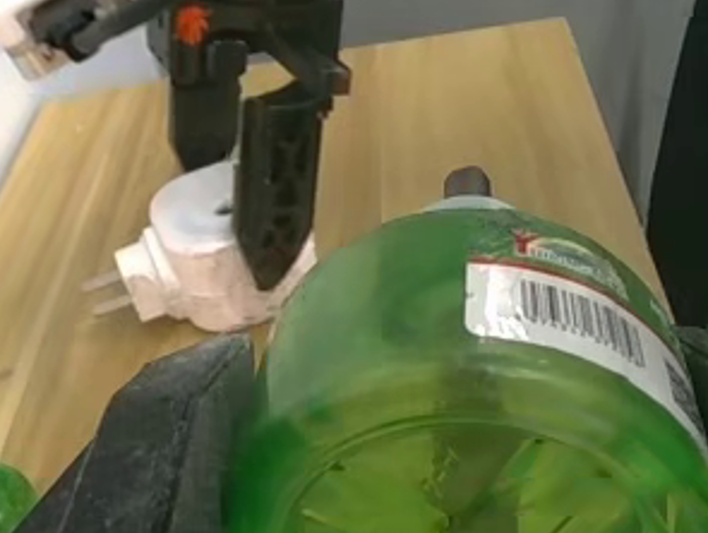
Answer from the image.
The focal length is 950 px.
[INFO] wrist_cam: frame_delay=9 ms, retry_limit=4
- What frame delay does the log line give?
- 9 ms
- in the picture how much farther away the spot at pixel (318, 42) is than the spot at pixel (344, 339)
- 19.7 cm.
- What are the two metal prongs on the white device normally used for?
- Plugging into a power outlet
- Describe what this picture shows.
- A gripper holds a green see-through bottle with a dark rod at its tip, while another black gripper reaches over a white plug-in device on a wooden surface.
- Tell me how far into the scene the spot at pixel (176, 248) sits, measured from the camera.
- 32.6 cm.
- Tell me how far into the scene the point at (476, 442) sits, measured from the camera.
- 7.6 cm.
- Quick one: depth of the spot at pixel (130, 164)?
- 45.7 cm.
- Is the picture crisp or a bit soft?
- A bit soft and blurry
